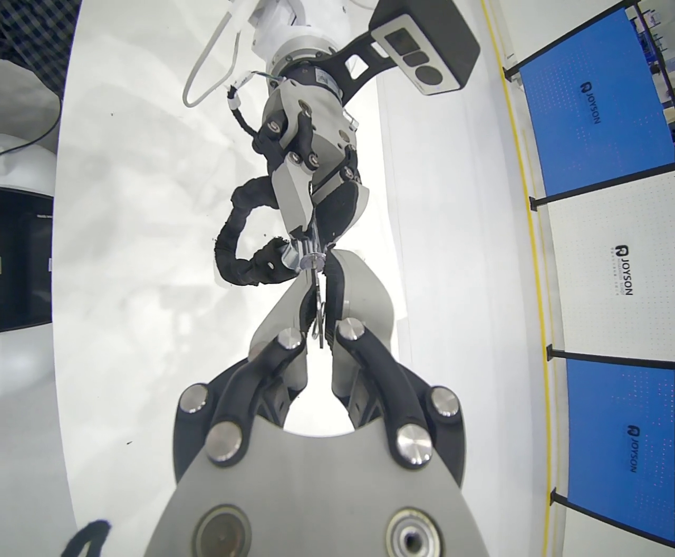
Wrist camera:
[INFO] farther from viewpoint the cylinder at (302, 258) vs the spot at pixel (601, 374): the spot at pixel (601, 374)
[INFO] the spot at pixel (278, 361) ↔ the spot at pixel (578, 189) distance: 289.8 cm
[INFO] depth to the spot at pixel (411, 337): 144.1 cm
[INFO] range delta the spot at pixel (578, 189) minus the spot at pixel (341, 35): 173.8 cm
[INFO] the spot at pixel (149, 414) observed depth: 35.3 cm
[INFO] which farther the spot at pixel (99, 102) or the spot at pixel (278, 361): the spot at pixel (99, 102)
